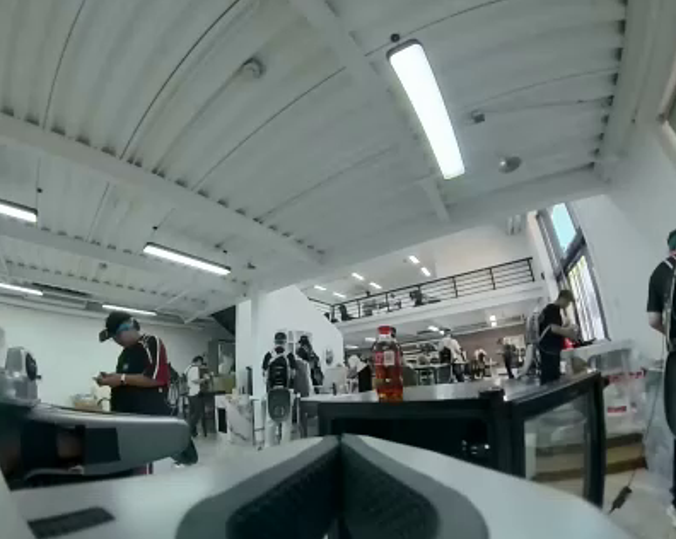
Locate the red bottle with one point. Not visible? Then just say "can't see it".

column 388, row 367

